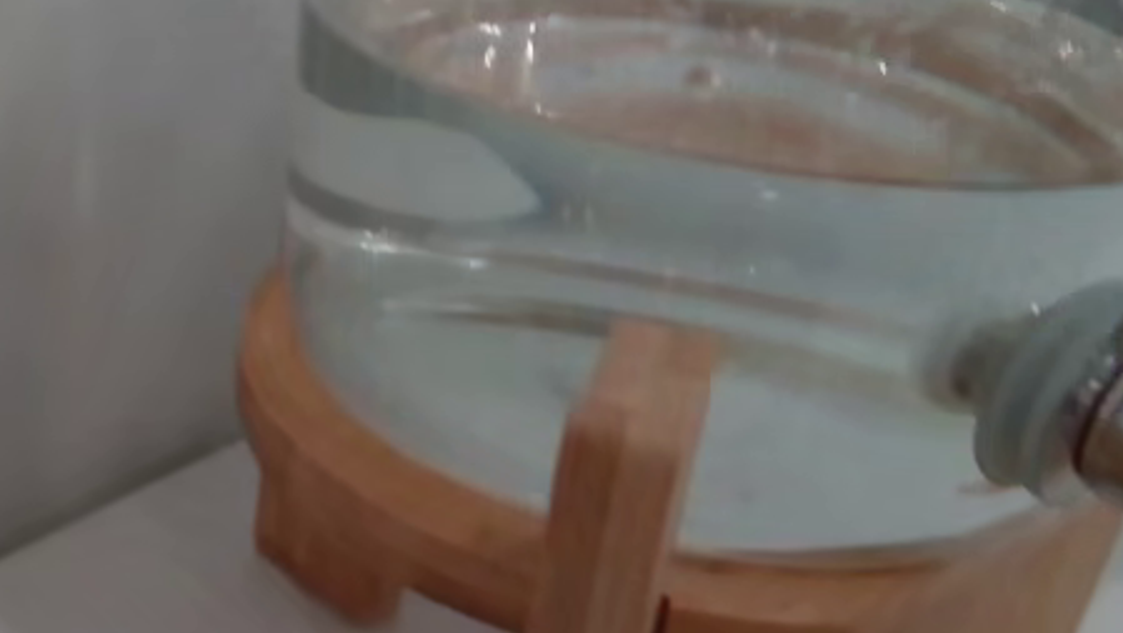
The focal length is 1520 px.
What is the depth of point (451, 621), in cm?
36.6
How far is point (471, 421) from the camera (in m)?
0.225
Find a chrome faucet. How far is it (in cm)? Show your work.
Location: (1076, 386)
Edge pixels: (1065, 298), (1065, 504)
Apparent size = 504 − 298 = 206 px
True size ≈ 3.0 cm
Distance = focal length × true size ÷ apparent size = 1520 × 3.0 ÷ 206 = 22.1 cm
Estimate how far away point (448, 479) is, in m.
0.229
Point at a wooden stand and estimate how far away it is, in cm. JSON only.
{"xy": [899, 629], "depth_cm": 22.0}
